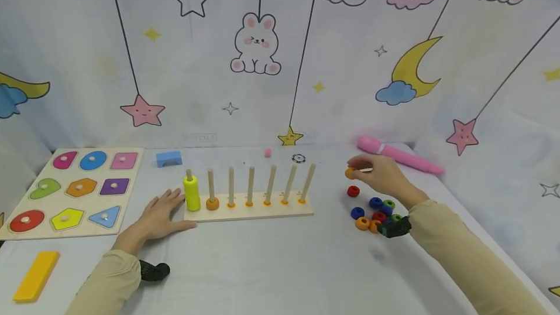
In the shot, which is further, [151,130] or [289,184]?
[151,130]

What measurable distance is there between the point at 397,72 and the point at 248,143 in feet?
1.427

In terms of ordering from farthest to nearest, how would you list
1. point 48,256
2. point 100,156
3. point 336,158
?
point 336,158 → point 100,156 → point 48,256

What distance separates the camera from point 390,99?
77.5 centimetres

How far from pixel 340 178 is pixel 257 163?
22.6 centimetres

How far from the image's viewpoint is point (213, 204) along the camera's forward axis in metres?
0.587

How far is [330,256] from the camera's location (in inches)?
21.31

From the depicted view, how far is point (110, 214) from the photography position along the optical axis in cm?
54.8

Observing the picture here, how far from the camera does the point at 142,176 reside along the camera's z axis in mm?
654

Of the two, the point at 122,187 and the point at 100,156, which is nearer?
the point at 122,187

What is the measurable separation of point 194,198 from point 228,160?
0.741ft

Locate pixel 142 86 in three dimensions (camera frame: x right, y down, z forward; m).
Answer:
(-0.315, -0.181, 0.613)

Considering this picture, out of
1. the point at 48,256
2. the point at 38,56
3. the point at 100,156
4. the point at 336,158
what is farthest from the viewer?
the point at 336,158

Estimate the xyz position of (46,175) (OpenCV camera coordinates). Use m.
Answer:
(-0.549, 0.047, 0.605)

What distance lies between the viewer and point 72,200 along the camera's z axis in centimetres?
56.3

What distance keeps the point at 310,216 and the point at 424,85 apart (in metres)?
0.487

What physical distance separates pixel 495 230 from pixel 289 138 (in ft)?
1.749

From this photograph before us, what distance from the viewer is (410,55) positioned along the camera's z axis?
692 mm

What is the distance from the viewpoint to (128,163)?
2.220 feet

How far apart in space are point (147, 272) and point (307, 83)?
22.57 inches

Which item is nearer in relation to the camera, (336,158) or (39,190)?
(39,190)

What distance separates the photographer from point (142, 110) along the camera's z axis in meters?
0.648

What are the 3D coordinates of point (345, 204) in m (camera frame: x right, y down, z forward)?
(0.155, 0.124, 0.664)
